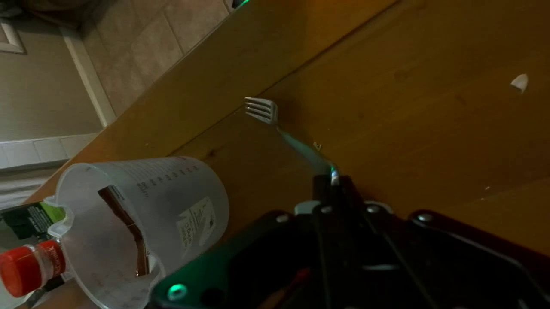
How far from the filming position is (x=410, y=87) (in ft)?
0.792

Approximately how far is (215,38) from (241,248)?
0.875 feet

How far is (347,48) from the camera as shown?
0.258m

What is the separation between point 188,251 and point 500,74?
0.911ft

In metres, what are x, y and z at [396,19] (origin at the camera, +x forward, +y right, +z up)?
(0.237, 0.089, 0.103)

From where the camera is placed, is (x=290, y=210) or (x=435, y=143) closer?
(x=435, y=143)

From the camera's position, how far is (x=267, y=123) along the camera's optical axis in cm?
30.8

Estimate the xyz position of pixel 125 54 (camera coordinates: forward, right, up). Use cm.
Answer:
(165.8, -79.8, 53.8)

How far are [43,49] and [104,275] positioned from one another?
178.2 centimetres

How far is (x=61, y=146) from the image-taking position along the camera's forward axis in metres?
1.456

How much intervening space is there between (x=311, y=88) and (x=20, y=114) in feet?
5.314

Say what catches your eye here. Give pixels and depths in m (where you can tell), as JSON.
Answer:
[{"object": "brown strip", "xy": [127, 221]}, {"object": "translucent cup", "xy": [169, 210], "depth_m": 0.262}]

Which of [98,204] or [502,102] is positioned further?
[98,204]

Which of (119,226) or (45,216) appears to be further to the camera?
(45,216)

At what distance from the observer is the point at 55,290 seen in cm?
44.9

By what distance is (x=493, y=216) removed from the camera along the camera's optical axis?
0.764 ft

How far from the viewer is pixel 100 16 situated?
168.9 cm

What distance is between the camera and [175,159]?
1.067 feet
